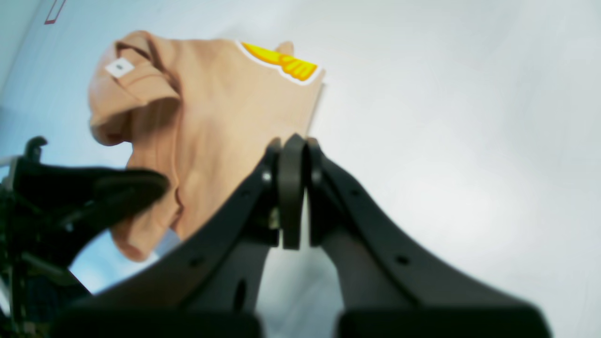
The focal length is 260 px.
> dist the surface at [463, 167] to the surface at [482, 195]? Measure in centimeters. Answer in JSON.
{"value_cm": 2.0}
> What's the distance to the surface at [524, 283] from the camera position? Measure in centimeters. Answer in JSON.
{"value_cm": 14.2}
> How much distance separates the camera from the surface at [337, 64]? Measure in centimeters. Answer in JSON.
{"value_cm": 21.5}
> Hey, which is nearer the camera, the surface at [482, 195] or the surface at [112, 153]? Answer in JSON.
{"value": "surface at [482, 195]"}
